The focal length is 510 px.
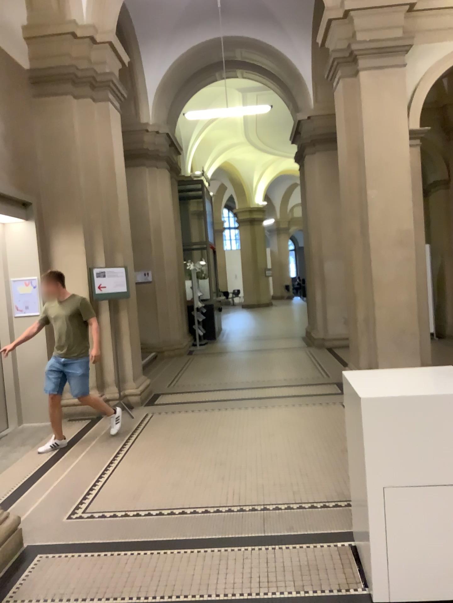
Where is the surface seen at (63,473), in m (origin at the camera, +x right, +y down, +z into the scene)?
(-1.37, 1.46, 4.24)

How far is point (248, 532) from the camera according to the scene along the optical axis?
309 cm

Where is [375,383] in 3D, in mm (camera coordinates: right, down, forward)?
(715, 408, 2449)

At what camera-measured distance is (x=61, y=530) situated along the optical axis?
3291 millimetres

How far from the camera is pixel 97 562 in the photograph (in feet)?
9.46

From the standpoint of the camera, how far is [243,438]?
15.8 ft

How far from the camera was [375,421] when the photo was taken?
228 cm

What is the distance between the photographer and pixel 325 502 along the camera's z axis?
134 inches

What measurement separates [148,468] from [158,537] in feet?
3.76

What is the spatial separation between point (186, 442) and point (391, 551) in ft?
8.97

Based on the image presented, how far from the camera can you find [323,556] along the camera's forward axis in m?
2.77

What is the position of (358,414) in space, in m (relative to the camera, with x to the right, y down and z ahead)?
(0.61, 0.53, 2.35)

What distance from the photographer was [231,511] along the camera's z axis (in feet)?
11.1

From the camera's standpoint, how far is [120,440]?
4.98 metres

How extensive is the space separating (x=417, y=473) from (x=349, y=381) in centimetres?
53
